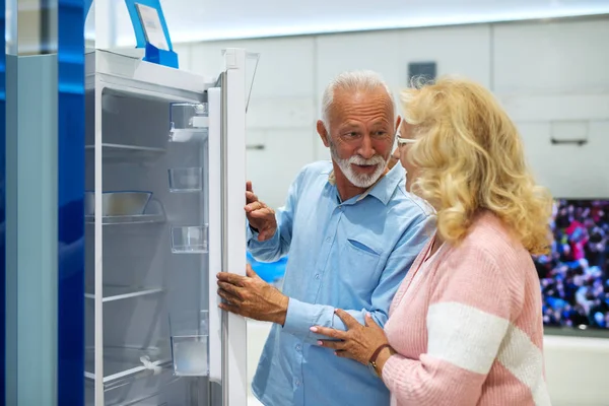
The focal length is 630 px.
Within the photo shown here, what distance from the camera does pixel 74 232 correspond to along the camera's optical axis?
4.85ft

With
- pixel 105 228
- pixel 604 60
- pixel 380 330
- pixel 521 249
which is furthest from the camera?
pixel 604 60

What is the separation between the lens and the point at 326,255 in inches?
73.7

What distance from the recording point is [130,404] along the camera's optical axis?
1.95 m

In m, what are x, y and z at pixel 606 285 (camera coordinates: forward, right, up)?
(3.83, 1.83, -0.50)

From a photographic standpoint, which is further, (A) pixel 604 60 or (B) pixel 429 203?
(A) pixel 604 60

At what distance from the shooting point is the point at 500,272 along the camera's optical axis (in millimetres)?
1271

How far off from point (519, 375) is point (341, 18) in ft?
10.2

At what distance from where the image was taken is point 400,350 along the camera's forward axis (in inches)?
58.2

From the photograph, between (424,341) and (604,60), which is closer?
(424,341)

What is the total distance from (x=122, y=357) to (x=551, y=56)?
3080mm

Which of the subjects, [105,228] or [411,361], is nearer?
[411,361]

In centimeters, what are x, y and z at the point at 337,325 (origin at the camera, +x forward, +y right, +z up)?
(165, 9, -32)

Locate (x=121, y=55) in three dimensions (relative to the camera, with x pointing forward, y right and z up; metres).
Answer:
(1.58, -0.46, 0.37)

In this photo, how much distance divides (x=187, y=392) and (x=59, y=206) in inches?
33.0

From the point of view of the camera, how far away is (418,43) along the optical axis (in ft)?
12.9

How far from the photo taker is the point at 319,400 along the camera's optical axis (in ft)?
5.97

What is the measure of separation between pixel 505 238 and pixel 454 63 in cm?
282

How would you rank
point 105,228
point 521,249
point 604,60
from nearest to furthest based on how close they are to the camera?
1. point 521,249
2. point 105,228
3. point 604,60

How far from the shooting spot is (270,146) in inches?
167

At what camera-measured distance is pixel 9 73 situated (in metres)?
1.52

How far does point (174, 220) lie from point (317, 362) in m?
0.64

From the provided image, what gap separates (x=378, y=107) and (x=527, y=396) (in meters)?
0.89
